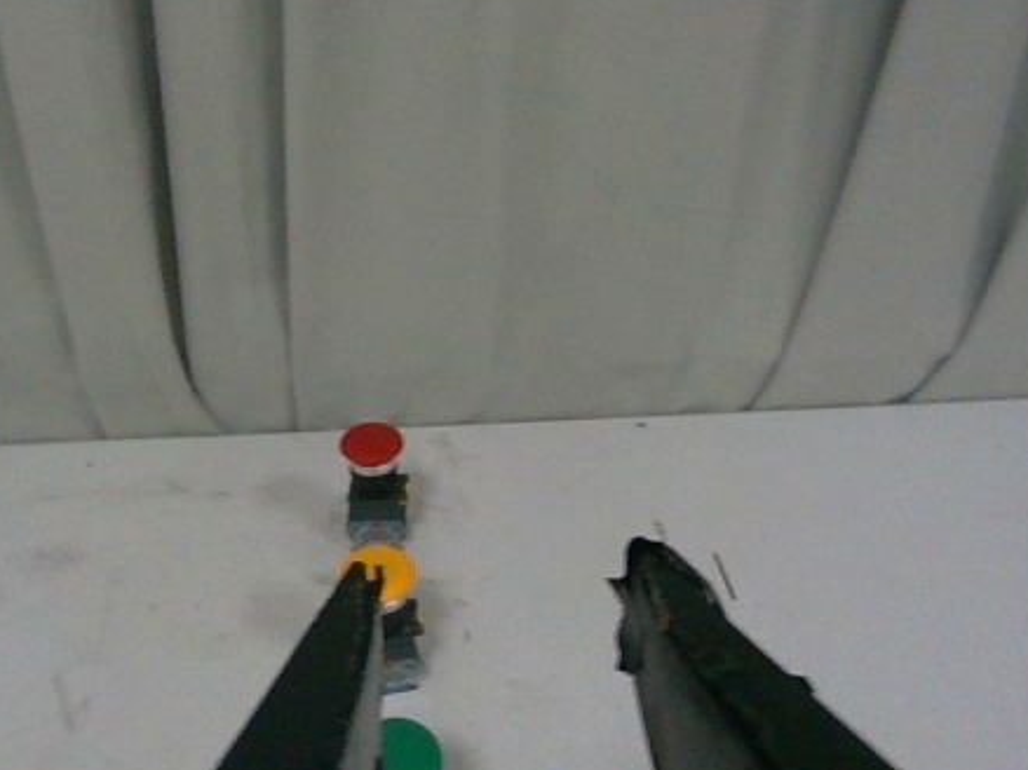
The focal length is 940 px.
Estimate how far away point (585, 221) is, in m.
0.58
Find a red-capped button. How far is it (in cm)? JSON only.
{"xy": [374, 442], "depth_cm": 55.4}
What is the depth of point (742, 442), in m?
0.66
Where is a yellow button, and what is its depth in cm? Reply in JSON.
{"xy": [400, 576], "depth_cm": 45.7}
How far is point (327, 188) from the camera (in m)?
0.56
